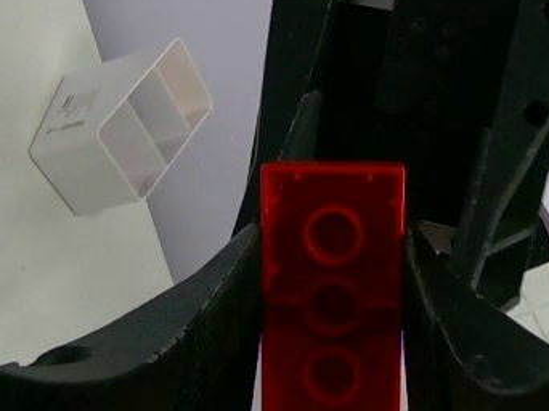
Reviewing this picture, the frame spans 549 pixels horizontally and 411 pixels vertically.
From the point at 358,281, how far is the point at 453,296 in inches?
1.69

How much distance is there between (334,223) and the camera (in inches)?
5.42

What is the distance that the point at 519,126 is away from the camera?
0.166 metres

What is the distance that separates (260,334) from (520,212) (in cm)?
9.9

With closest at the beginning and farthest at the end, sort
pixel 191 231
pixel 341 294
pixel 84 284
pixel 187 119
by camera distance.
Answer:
pixel 341 294
pixel 84 284
pixel 187 119
pixel 191 231

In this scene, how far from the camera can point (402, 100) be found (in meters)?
0.191

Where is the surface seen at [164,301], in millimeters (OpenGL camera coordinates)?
(-17, -14, -101)

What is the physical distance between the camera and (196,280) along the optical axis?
11.0cm

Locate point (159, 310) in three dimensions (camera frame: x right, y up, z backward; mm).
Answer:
(-17, -15, -97)

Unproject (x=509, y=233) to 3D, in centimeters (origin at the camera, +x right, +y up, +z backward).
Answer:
(7.3, -0.9, -18.8)

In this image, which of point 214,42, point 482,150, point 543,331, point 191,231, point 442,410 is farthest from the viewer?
point 191,231

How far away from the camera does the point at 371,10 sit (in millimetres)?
191

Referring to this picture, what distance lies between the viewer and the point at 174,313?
3.72 inches

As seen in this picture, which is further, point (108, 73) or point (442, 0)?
point (108, 73)

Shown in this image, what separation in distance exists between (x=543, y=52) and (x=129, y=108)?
0.522 meters

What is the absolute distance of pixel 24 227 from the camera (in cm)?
58.4

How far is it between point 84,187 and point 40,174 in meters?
0.040

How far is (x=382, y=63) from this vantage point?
0.191 m

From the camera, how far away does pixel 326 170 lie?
0.134m

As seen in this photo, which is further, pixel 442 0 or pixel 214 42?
pixel 214 42

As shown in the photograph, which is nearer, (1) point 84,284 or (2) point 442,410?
(2) point 442,410

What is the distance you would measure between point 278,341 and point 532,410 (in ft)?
0.337

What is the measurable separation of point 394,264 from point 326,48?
0.078 metres
